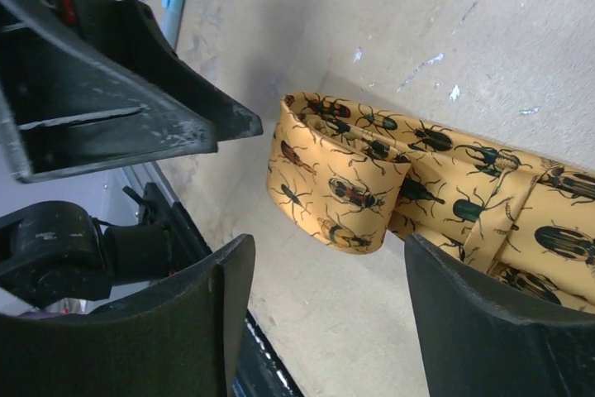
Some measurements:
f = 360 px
Query: am i left of the fabric at pixel 559,229
(Y/N)
Result: Y.
Query: tool tip to the blue pen at pixel 173,26, distance please
[inches]
Result: Approx. 14.7 in.
